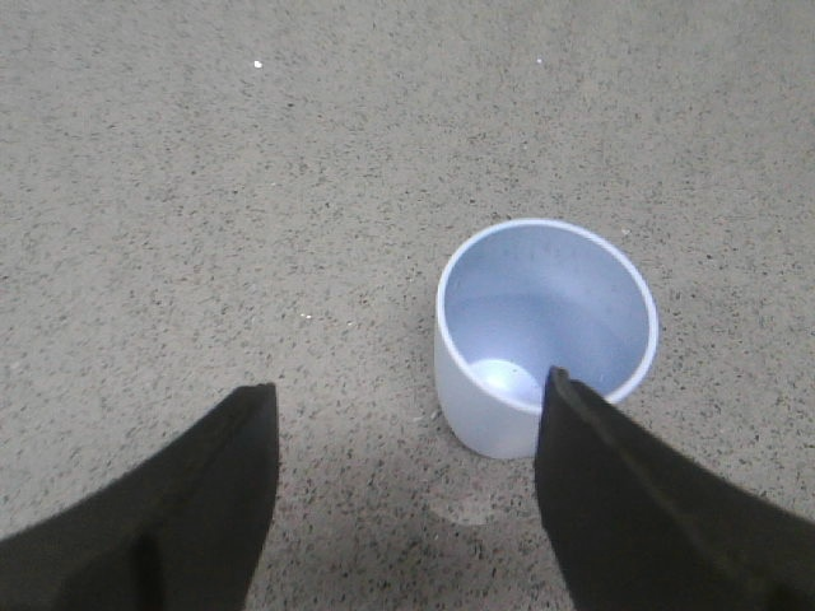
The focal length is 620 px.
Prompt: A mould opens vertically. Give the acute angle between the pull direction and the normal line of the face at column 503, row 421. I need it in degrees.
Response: 84°.

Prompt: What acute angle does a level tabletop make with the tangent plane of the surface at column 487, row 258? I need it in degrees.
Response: 89°.

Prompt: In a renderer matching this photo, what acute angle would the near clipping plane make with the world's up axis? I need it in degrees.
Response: 62°.

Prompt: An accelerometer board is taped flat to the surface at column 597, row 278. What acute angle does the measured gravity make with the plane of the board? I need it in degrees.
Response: 2°.

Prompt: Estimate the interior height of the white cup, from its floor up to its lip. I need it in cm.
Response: 10.4 cm.

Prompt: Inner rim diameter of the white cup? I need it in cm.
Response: 7.3 cm.

